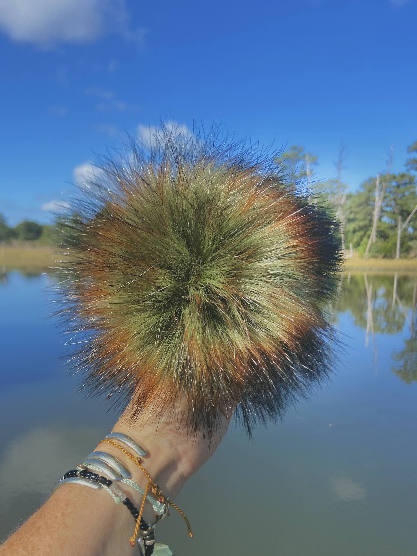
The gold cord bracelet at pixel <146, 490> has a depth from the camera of 230 millimeters.
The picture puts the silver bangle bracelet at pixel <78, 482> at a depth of 214 millimeters.
